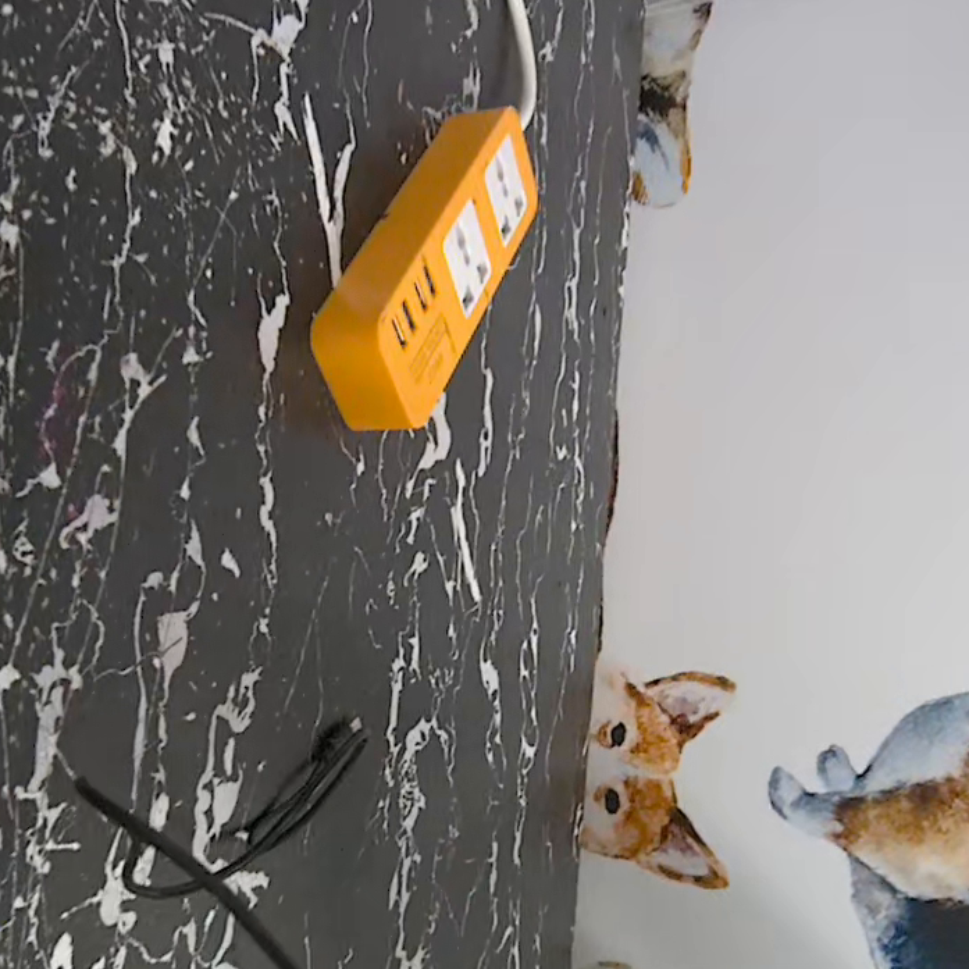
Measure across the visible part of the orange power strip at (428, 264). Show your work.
Physical span: about 5.6 cm
Opposite edges: (372, 235), (489, 297)
Apparent span = sqrt((489 - 372)^2 + (297 - 235)^2) = 132 px
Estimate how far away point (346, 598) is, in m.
0.388
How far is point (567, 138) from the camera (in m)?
0.552
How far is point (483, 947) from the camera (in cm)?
53.9
